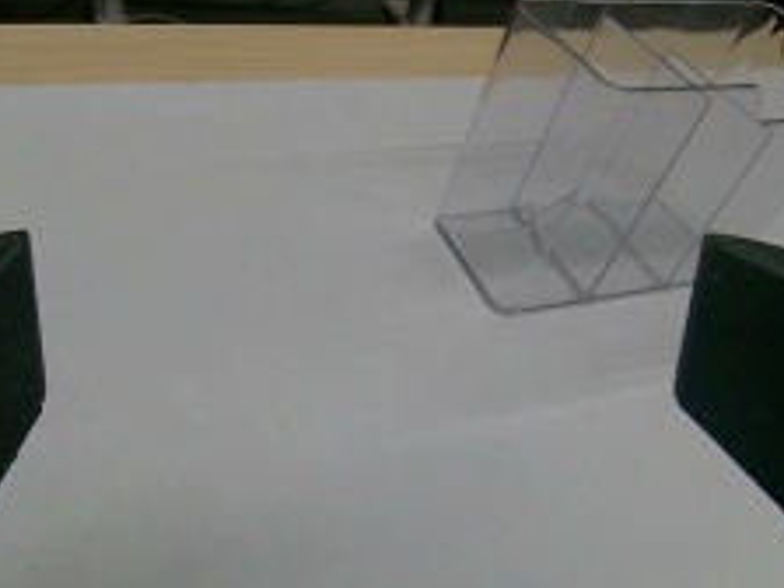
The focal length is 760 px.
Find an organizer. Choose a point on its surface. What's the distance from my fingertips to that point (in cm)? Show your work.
Where the fingertips would meet: pixel (380, 306), depth ≈ 11.2 cm
Organizer: pixel (652, 131), depth ≈ 26.5 cm
Ahead = object depth - fingertip depth = 26.5 - 11.2 = 15.3 cm
Right of the fingertips ≈ 11.0 cm
Down from the fingertips ≈ -5.2 cm
Distance = √(ahead² + right² + down²) = √(15.3² + 11.0² + (-5.2)²) = 19.5 cm
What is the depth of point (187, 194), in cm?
31.5
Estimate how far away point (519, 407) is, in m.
0.261
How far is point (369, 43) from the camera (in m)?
0.488
